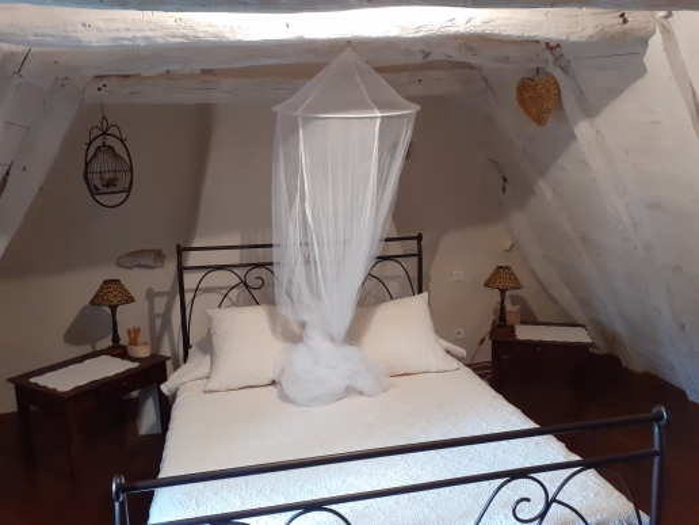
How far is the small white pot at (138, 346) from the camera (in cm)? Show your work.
Edge pixels: (139, 327), (139, 358)
True size: about 19.3 cm
Size in the image = 358 - 327 = 31 px
Focal length: about 550 px
Distance = focal length * true size / size in the image = 550 * 19.3 / 31 = 342.4 cm
